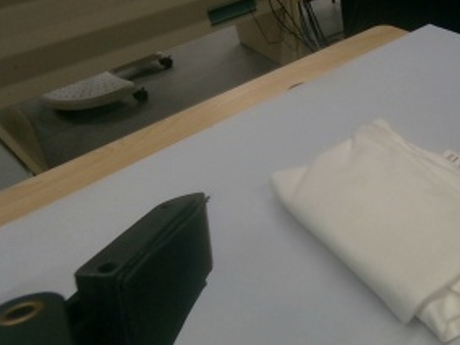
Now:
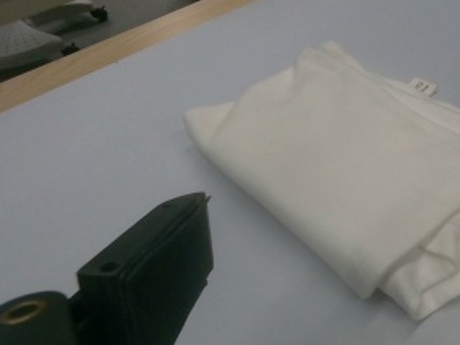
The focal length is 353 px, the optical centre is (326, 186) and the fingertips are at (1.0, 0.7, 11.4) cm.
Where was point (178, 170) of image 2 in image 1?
[263, 218]
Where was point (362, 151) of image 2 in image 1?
[404, 212]
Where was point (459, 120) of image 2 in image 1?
out of view
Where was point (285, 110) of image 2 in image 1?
[347, 176]
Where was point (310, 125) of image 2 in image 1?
[365, 189]
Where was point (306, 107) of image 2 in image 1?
[362, 174]
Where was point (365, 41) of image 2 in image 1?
[407, 116]
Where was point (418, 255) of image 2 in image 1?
[446, 293]
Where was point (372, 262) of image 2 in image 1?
[412, 296]
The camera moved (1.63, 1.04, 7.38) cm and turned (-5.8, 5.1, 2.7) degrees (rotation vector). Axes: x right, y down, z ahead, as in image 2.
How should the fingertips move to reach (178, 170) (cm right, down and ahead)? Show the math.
Match in image 1: (263, 218)
Lens distortion: small
Corrected for the turn = (263, 218) rotated by (5.8, -5.1, -2.7) degrees = (231, 186)
Parallax in x = 231 - 178 = 53 px
Pixels from centre = 231 - 326 = -95 px
Depth = (focal length * move right - pixels from centre * move ahead) / parallax = (353 * 1.63 - (-95) * 7.38) / 53 = (575.39 - (-701.1)) / 53 = 1276.49 / 53 = 24.1 cm
Right of the camera = (x - centre x) * depth / focal length = (178 - 326) * 24.1 / 353 = -10.1 cm
Down from the camera = (y - centre y) * depth / focal length = (170 - 186) * 24.1 / 353 = -1.1 cm
Offset = (right, down, depth) - fingertips = (-10.1, -1.1, 24.1) - (1.0, 0.7, 11.4) = (-11.1, -1.8, 12.7) cm
Would closing now pinch that exact spot? no
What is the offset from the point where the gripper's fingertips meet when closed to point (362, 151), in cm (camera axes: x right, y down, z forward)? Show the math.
Match in image 1: (404, 212)
Lens distortion: small
Corrected for the turn = (404, 212) rotated by (5.8, -5.1, -2.7) degrees = (372, 173)
Parallax in y = 173 - 151 = 22 px
Pixels from centre = 173 - 186 = -13 px
Depth = (focal length * move down - pixels from centre * move ahead) / parallax = (353 * 1.04 - (-13) * 7.38) / 22 = (367.12 - (-95.94)) / 22 = 463.06 / 22 = 21.0 cm
Right of the camera = (x - centre x) * depth / focal length = (362 - 326) * 21.0 / 353 = 2.1 cm
Down from the camera = (y - centre y) * depth / focal length = (151 - 186) * 21.0 / 353 = -2.1 cm
Offset = (right, down, depth) - fingertips = (2.1, -2.1, 21.0) - (1.0, 0.7, 11.4) = (1.1, -2.8, 9.6) cm
Would closing now pinch that exact spot? no
